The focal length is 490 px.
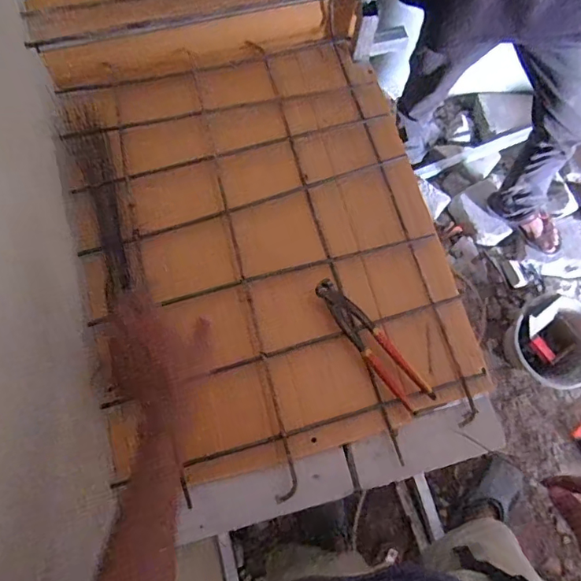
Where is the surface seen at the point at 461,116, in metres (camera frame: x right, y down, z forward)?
(0.621, -0.632, 1.759)

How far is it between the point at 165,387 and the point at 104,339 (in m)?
0.106

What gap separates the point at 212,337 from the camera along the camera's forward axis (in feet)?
2.304

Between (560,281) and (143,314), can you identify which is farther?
(560,281)

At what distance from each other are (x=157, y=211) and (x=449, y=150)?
1.288 metres

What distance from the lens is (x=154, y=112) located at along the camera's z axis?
0.828 m

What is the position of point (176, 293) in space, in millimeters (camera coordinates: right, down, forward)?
(-168, 4, 716)

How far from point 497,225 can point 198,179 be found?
112.7 cm

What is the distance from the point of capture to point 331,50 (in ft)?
2.887

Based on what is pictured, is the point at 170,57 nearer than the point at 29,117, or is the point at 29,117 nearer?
the point at 29,117

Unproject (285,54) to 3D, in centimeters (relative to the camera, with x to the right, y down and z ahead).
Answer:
(-0.9, -42.7, 87.9)

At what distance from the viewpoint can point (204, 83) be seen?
0.849 m

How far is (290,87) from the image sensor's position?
846mm

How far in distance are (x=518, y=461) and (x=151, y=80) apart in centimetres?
135.4

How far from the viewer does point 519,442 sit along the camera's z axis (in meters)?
1.404

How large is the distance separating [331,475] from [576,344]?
1044mm

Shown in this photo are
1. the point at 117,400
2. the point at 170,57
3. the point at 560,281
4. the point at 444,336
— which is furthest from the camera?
the point at 560,281

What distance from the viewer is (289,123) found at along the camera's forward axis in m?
0.823

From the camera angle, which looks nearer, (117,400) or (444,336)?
(117,400)

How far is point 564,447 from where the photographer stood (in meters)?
1.390

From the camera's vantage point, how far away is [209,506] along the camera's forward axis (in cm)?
64.5

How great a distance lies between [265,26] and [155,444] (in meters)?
0.714

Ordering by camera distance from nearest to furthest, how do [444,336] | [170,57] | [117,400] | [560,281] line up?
[117,400] < [444,336] < [170,57] < [560,281]
